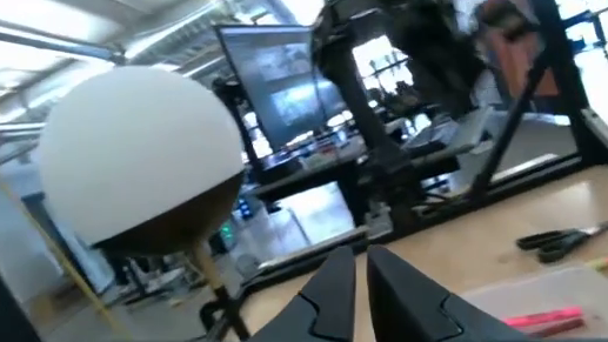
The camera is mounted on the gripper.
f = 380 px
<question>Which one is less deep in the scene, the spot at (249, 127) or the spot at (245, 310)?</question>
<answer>Measured from the camera, the closer of the spot at (249, 127) and the spot at (245, 310) is the spot at (245, 310).</answer>
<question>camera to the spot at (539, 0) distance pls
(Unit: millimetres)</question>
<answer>Looking through the camera, the spot at (539, 0) is about 663 mm away.</answer>
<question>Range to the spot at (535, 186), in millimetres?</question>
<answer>Along the camera's viewing axis, the spot at (535, 186) is 704 mm out.</answer>
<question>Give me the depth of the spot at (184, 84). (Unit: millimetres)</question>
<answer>As far as I can tell, the spot at (184, 84) is 381 mm from the camera.</answer>
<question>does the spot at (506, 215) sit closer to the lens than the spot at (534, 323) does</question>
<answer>No.</answer>
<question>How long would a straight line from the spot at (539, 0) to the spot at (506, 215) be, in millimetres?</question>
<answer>The distance separating the spot at (539, 0) and the spot at (506, 215) is roughly 385 mm.</answer>
